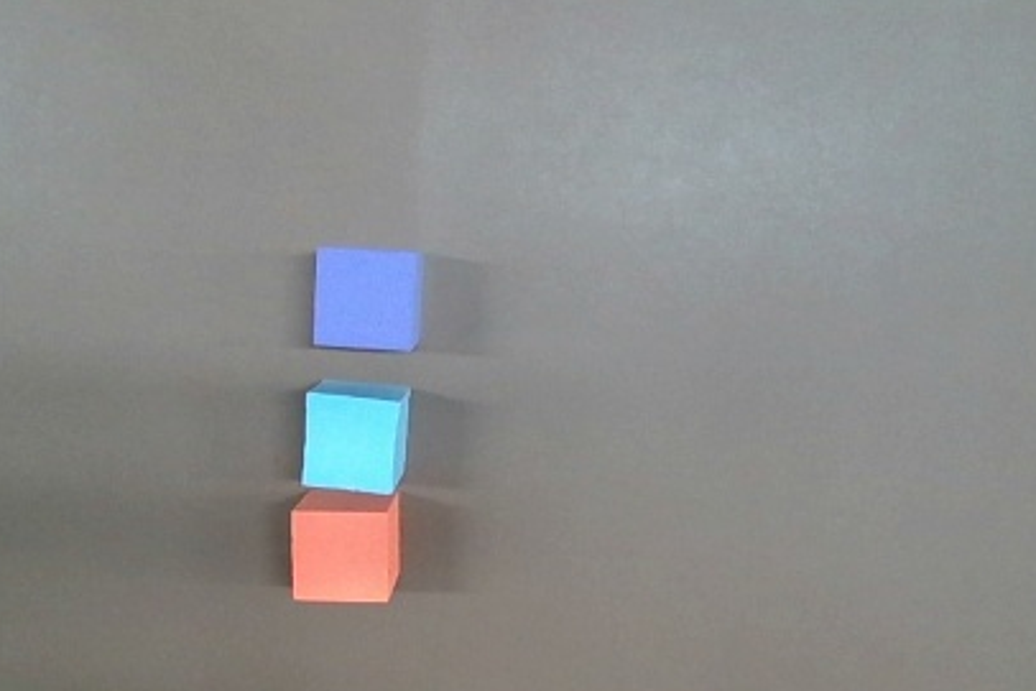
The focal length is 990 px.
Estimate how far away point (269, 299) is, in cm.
66.6
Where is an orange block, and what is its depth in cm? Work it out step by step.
Position in the image: (345, 534)
Endpoints: (292, 545), (399, 545)
Apparent size = 399 - 292 = 107 px
Real size ≈ 6.9 cm
Distance = focal length · real size / apparent size = 990 · 6.9 / 107 = 63.8 cm
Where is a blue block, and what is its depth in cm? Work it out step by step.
Position in the image: (368, 291)
Endpoints: (314, 297), (419, 301)
Apparent size = √((419 - 314)² + (301 - 297)²) = 105 px
Real size ≈ 6.4 cm
Distance = focal length · real size / apparent size = 990 · 6.4 / 105 = 60.3 cm
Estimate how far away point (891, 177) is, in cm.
63.6
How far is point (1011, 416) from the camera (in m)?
0.660
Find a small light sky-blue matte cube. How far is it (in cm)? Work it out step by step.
Position in the image: (355, 424)
Endpoints: (351, 491), (359, 384)
Apparent size = √((359 - 351)² + (491 - 384)²) = 107 px
Real size ≈ 6.8 cm
Distance = focal length · real size / apparent size = 990 · 6.8 / 107 = 62.9 cm
